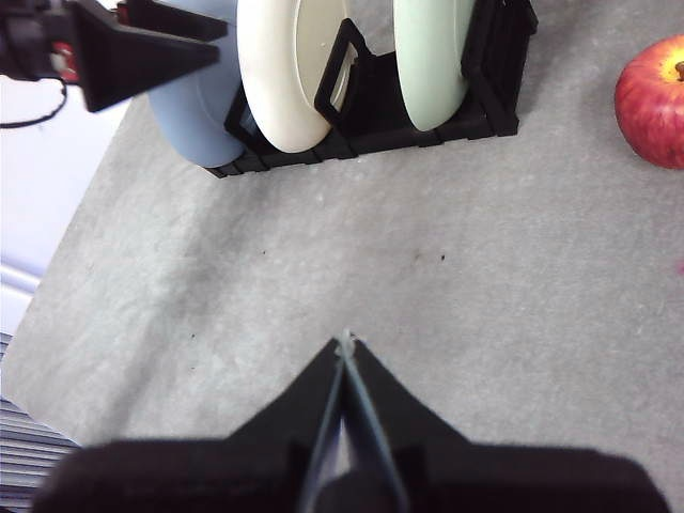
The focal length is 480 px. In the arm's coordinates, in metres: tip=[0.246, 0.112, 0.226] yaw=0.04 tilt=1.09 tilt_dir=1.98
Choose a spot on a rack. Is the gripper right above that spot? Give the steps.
Rack: at (371, 123)
Where the gripper would land: (553, 476)
Error right in the image ≈ -0.098 m
Error up in the image ≈ 0.337 m
Image right, in the arm's axes = (cos(yaw), sin(yaw)) = (cos(0.04), sin(0.04)) = (0.999, 0.040)
Image up, in the arm's axes = (-sin(yaw), cos(yaw)) = (-0.040, 0.999)
Move = error right × image right + error up × image up = -0.098 × (0.999, 0.040) + 0.337 × (-0.040, 0.999) = (-0.111, 0.333) m
Goal = tip + move = (0.246, 0.112) + (-0.111, 0.333) = (0.135, 0.445) m
Length of the move = √((-0.111)² + 0.333²) = 0.351 m
Lined up (within 0.02 m)? 0.351 ≥ 0.02, so no
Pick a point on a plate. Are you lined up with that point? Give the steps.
Plate: at (431, 29)
Where the gripper would land: (553, 476)
Error right in the image ≈ 0.017 m (as if seen from straight overhead; perspective puts the point's pixel left of the landing spot)
Error up in the image ≈ 0.228 m
Image right, in the arm's axes = (cos(yaw), sin(yaw)) = (cos(0.04), sin(0.04)) = (0.999, 0.040)
Image up, in the arm's axes = (-sin(yaw), cos(yaw)) = (-0.040, 0.999)
Move = error right × image right + error up × image up = 0.017 × (0.999, 0.040) + 0.228 × (-0.040, 0.999) = (0.008, 0.228) m
Goal = tip + move = (0.246, 0.112) + (0.008, 0.228) = (0.254, 0.340) m
Length of the move = √(0.008² + 0.228²) = 0.228 m
Lined up (within 0.02 m)? 0.228 ≥ 0.02, so no
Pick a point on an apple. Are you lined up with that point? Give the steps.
Apple: at (649, 90)
Where the gripper would land: (553, 476)
Error right in the image ≈ 0.114 m
Error up in the image ≈ 0.182 m
Image right, in the arm's axes = (cos(yaw), sin(yaw)) = (cos(0.04), sin(0.04)) = (0.999, 0.040)
Image up, in the arm's axes = (-sin(yaw), cos(yaw)) = (-0.040, 0.999)
Move = error right × image right + error up × image up = 0.114 × (0.999, 0.040) + 0.182 × (-0.040, 0.999) = (0.107, 0.186) m
Goal = tip + move = (0.246, 0.112) + (0.107, 0.186) = (0.353, 0.298) m
Length of the move = √(0.107² + 0.186²) = 0.215 m
Lined up (within 0.02 m)? 0.215 ≥ 0.02, so no
